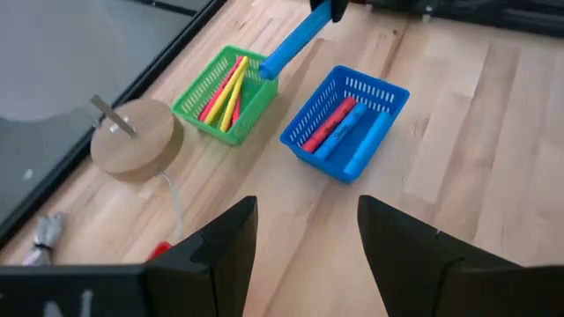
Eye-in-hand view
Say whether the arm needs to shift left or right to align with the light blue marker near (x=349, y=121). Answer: right
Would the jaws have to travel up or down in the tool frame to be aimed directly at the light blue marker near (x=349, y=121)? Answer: down
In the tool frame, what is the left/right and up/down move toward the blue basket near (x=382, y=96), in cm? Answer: 13.0cm to the right / 0.4cm up
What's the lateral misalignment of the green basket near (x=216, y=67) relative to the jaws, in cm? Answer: 12.5cm to the left
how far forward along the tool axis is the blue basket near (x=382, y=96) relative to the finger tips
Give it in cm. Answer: 32.1cm
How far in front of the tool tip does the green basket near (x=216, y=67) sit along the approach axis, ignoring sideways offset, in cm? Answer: 40.5cm
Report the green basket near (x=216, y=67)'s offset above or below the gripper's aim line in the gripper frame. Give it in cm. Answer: 4.1cm up
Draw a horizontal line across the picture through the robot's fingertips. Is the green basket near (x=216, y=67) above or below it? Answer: above
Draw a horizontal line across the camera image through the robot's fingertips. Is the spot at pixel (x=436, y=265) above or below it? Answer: below
